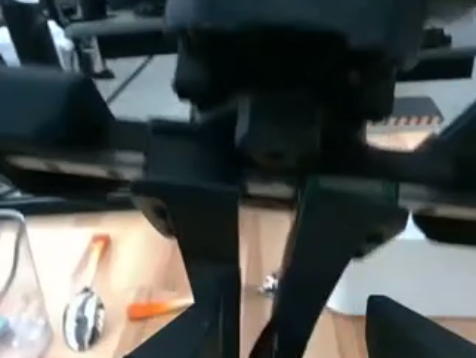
Input: The orange-handled spoon at 90,312: still ahead of the fingertips after they advance 0.17 metres in the direction they face? Yes or no?
Output: yes
Input: Where's the orange-handled spoon at 90,312 relative to the claw, left or right?
Output: left
